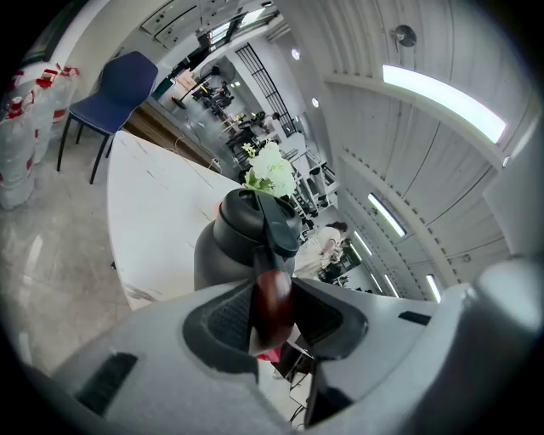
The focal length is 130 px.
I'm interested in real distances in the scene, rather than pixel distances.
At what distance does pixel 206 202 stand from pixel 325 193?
11.681 ft

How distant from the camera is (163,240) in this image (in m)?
0.203

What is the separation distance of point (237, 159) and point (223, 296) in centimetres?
384.0

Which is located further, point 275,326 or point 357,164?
point 357,164

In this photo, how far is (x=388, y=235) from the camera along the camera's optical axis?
10.339 ft

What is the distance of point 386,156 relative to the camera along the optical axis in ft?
5.933

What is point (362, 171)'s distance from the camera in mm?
2645

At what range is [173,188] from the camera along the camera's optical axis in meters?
0.296

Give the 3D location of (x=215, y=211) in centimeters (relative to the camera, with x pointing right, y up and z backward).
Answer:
(-19.4, 1.2, -41.9)

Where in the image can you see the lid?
(255, 212)

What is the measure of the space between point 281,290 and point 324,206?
4.227 m

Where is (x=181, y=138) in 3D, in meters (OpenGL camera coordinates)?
(-1.350, 1.146, -1.509)

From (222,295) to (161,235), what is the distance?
0.231 metres

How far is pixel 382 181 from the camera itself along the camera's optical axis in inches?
90.55

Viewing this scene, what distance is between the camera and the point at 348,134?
2454 millimetres

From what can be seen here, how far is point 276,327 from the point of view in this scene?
7.3 centimetres

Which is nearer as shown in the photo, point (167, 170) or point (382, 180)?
point (167, 170)

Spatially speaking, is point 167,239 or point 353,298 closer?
point 353,298
